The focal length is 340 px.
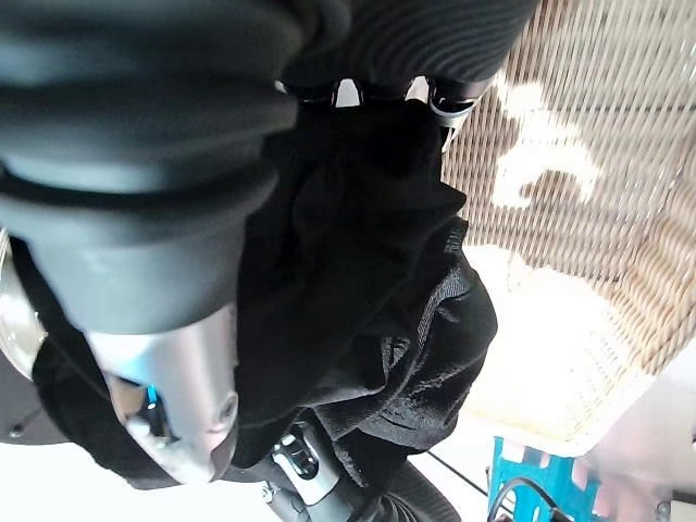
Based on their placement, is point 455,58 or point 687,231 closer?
point 455,58

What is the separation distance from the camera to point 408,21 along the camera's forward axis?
2.80 inches

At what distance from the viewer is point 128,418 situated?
71mm

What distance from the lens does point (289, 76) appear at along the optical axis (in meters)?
0.084

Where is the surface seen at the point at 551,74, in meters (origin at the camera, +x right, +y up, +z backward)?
(0.156, 0.143, -0.243)

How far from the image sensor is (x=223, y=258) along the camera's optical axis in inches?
2.39

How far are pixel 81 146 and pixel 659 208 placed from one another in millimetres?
361

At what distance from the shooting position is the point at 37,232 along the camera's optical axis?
0.161ft

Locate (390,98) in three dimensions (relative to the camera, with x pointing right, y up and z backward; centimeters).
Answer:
(2.0, 6.1, -11.8)

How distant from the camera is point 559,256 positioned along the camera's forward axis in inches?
12.26

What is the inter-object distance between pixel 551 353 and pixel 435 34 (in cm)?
38.9

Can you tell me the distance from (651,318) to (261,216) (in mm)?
327

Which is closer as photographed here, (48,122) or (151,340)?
(48,122)

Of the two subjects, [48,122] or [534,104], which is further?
[534,104]

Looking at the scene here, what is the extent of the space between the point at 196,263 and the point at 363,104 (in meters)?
0.093

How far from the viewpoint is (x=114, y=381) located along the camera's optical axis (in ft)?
0.223

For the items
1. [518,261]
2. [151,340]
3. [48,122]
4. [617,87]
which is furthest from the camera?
[518,261]

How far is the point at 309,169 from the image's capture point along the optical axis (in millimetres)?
110

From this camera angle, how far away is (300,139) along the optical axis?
11.0 centimetres

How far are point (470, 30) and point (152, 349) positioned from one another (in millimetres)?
93

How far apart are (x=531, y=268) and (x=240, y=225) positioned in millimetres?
336

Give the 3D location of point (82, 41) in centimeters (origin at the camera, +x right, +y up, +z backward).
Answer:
(-2.8, 2.6, -3.8)

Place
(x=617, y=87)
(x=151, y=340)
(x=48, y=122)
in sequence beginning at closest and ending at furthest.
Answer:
(x=48, y=122), (x=151, y=340), (x=617, y=87)
